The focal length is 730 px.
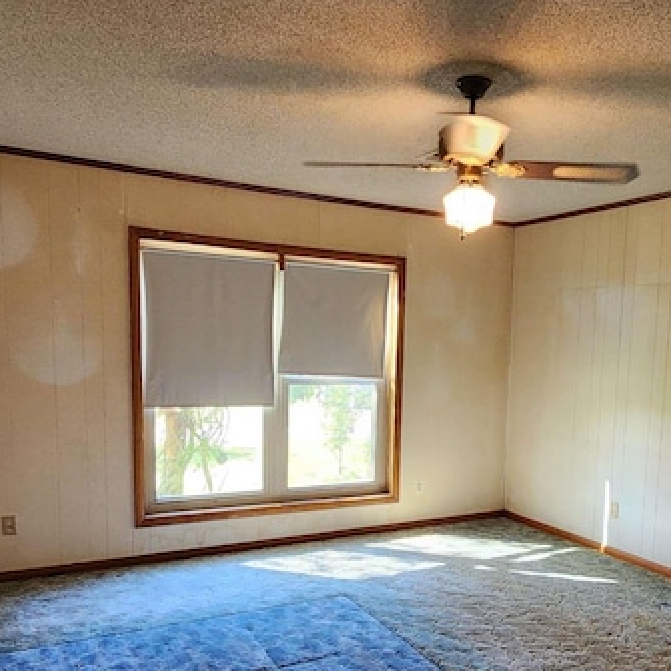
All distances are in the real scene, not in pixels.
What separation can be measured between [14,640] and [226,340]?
2174 millimetres

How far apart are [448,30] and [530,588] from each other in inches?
120

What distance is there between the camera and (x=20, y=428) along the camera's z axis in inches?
174

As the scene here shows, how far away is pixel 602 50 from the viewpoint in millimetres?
2498

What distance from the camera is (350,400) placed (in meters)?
5.40

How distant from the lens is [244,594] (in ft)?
13.3

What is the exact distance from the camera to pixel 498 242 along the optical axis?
581 centimetres

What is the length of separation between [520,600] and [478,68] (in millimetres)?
2753

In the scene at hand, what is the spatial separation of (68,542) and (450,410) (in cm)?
283

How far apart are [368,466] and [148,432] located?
1.61 m

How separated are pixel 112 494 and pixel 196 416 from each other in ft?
2.37

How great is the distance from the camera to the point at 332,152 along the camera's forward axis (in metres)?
4.09

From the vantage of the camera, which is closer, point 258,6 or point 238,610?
point 258,6

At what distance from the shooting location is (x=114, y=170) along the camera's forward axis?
15.4ft

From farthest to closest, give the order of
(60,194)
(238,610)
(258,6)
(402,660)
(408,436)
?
(408,436)
(60,194)
(238,610)
(402,660)
(258,6)

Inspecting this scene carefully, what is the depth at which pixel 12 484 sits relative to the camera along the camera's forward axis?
440 cm

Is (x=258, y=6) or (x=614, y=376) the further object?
(x=614, y=376)

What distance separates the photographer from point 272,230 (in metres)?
5.08

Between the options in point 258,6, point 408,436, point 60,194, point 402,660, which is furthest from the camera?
point 408,436

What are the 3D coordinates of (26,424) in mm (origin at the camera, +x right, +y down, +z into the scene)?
(-1755, 543, 4446)

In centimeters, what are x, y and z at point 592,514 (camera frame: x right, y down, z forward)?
(184, 128, 490)

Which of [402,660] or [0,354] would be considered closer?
[402,660]

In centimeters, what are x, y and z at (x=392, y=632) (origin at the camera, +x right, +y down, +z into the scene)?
(28, 148, 346)
